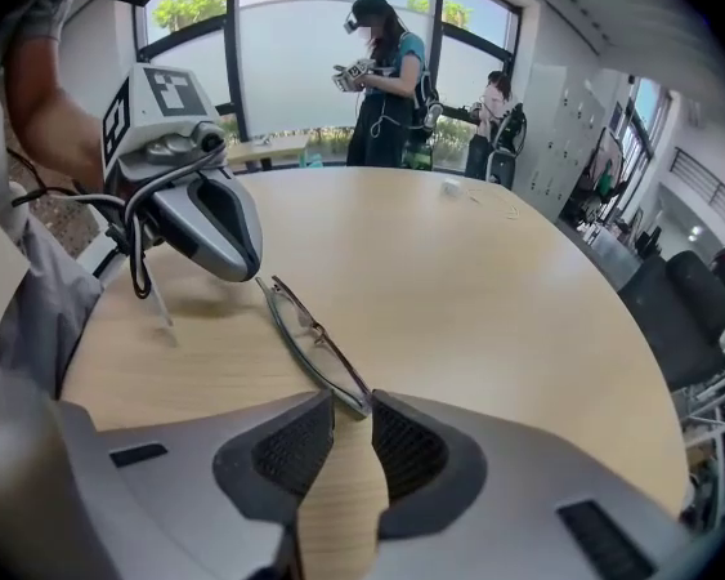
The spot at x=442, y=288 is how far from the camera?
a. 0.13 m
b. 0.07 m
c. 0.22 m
c
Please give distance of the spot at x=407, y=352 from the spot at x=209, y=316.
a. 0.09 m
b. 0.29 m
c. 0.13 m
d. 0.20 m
d
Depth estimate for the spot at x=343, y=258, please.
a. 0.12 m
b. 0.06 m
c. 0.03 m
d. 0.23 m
d
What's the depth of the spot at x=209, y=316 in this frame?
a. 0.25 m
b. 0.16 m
b
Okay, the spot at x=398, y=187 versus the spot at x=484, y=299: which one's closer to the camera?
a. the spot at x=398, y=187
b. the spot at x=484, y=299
b
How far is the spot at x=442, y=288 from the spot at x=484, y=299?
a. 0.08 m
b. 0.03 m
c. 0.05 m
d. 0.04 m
c
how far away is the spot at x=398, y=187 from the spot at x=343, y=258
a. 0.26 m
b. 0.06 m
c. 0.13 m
a
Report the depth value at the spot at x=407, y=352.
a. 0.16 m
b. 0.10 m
a
